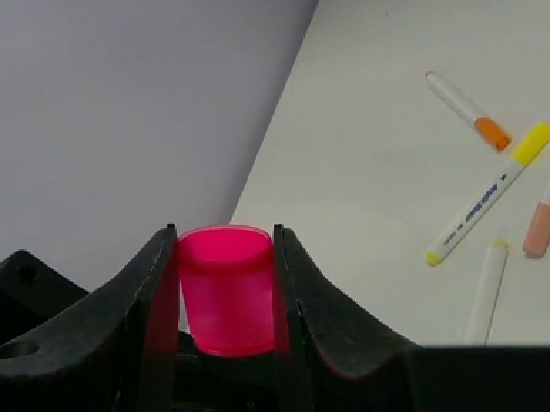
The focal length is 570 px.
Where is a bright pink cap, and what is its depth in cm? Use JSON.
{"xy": [227, 274], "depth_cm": 14.3}
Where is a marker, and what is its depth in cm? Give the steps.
Position in the image: (537, 138)
Opposite edges: (428, 262), (549, 125)
Span in the image = √((549 - 428)² + (262 - 125)²) = 183 px
Physical span ≈ 12.1 cm
Depth = focal length · physical span / span in the image = 570 · 12.1 / 183 = 37.7 cm
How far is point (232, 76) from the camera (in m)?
0.754
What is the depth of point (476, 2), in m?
0.486
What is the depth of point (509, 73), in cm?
41.8
